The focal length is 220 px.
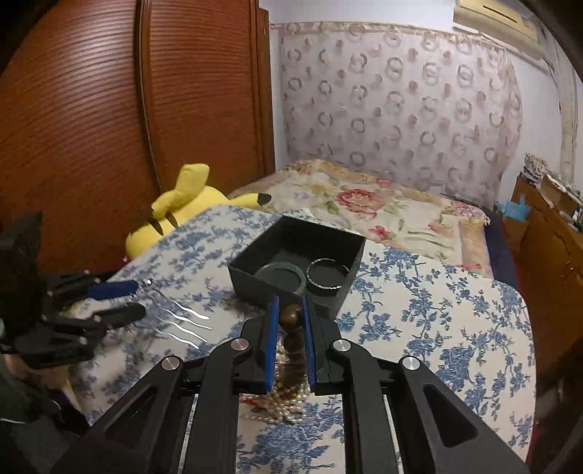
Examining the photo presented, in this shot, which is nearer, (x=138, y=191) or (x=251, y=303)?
(x=251, y=303)

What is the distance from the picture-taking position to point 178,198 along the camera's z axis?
631 millimetres

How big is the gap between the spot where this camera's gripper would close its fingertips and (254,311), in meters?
0.151

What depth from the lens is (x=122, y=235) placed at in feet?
2.421

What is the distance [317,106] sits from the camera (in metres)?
1.827

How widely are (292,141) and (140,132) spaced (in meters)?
1.754

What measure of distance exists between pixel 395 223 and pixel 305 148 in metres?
1.554

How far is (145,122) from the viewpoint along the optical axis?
637mm

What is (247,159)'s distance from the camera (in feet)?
4.084

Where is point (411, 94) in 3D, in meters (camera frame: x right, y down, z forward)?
(1.014, -1.271, 1.355)

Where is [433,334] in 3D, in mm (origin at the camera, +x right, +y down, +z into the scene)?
(173, 106, 217)

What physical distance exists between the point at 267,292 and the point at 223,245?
175mm

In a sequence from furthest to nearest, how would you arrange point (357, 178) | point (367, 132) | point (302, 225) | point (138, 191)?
point (367, 132), point (357, 178), point (138, 191), point (302, 225)

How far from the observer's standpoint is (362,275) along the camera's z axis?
30.7 centimetres

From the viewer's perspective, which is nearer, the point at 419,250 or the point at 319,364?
the point at 319,364

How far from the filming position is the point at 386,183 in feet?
4.143

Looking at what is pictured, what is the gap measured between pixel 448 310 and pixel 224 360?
0.970 ft

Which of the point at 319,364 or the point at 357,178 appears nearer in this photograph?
the point at 319,364

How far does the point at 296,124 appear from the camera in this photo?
2039 millimetres

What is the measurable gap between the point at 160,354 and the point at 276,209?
829 millimetres

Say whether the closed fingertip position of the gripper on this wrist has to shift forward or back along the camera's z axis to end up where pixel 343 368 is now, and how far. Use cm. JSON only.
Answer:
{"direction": "back", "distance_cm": 5.9}

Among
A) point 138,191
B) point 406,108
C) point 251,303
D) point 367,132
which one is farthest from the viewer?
point 367,132

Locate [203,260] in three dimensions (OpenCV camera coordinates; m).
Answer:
(-0.142, 0.024, 0.346)

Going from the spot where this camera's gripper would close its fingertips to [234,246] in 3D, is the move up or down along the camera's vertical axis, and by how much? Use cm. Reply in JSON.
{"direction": "up", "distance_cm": 3.6}

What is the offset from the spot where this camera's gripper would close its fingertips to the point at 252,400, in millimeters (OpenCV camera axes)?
(-37, 110, 46)

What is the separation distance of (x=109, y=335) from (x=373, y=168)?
216.7 centimetres

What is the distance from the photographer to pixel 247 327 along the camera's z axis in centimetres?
9.5
